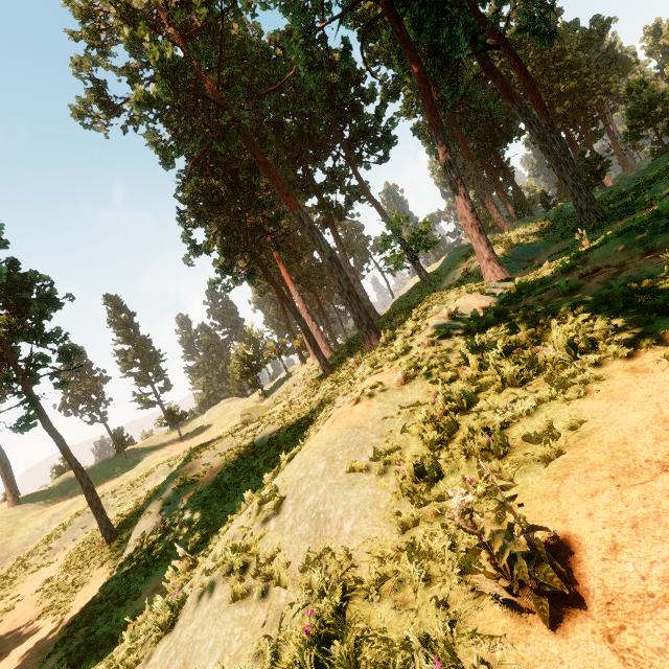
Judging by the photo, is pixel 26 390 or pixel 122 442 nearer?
pixel 26 390

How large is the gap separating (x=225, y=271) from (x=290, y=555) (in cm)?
2088

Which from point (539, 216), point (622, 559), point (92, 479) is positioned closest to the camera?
point (622, 559)

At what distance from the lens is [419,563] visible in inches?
110

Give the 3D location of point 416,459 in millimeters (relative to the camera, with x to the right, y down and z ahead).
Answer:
(1042, 1586, 4246)

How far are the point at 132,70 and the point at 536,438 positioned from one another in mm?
31851

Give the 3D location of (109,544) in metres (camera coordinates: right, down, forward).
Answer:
(-13.89, 12.92, 20.62)

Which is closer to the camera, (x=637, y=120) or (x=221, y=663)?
(x=221, y=663)

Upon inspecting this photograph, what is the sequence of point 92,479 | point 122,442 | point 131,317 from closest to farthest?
point 92,479 < point 122,442 < point 131,317

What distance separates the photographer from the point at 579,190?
70.5 ft

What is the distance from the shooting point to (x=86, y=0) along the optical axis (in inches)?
987

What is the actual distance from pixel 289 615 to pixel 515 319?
6.46 m

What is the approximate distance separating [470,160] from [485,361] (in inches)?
1639

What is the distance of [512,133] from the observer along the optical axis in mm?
45469

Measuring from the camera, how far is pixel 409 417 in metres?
5.37

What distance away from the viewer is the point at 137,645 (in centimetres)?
460

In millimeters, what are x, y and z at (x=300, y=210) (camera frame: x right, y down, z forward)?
(-2212, -8066, 21781)

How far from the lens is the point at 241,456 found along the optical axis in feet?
62.6

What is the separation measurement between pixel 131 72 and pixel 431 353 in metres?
29.3

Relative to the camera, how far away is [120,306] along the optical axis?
184ft

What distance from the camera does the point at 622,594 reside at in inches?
70.9

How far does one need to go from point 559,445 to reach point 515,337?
9.84 ft

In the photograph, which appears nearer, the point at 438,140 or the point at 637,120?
the point at 438,140
